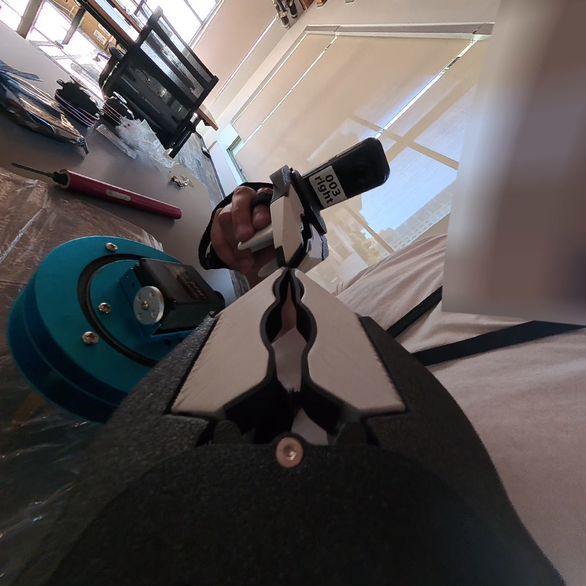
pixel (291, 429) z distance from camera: 269 millimeters
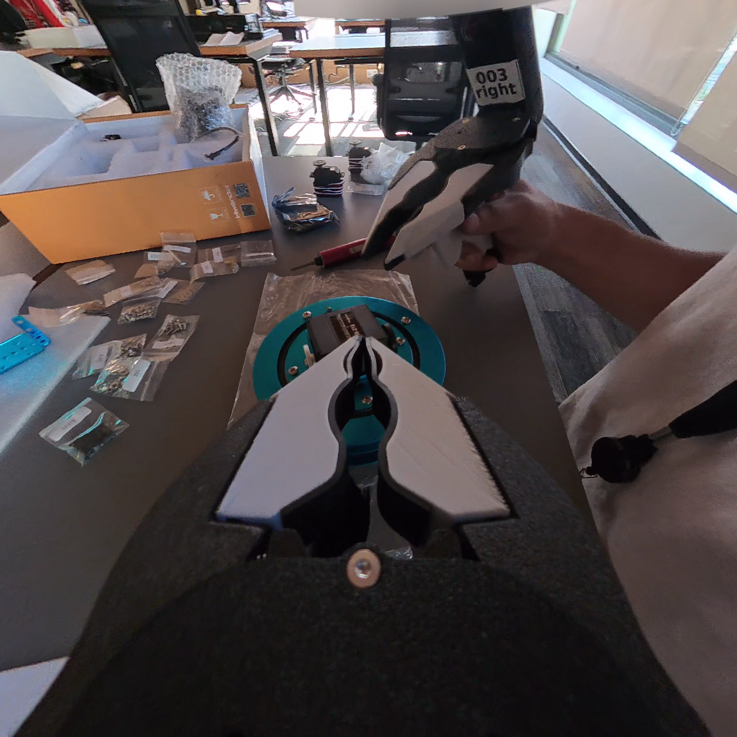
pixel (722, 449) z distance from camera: 157 millimeters
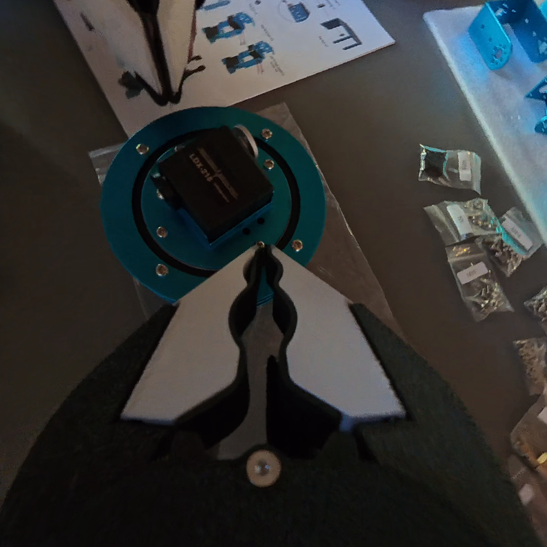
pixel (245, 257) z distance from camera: 121 millimeters
